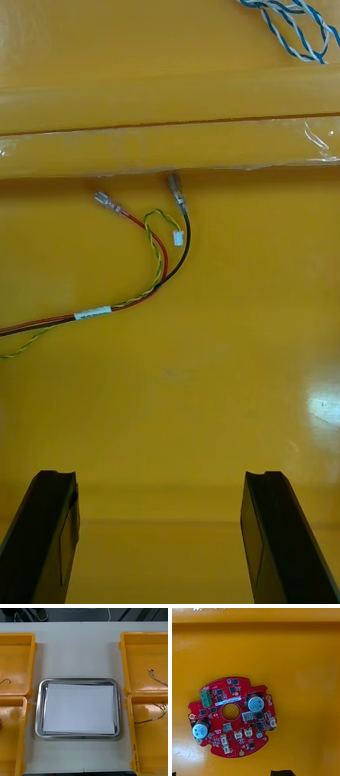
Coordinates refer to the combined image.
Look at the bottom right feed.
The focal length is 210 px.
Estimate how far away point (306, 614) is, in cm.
14.0
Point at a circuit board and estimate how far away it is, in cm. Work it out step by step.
Location: (231, 715)
Endpoints: (192, 727), (273, 707)
Apparent span = sqrt((273 - 192)^2 + (727 - 707)^2) = 83 px
Physical span: about 8.8 cm
Depth = focal length * physical span / apparent span = 210 * 8.8 / 83 = 22.3 cm
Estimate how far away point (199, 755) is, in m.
0.251
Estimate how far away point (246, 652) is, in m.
0.212
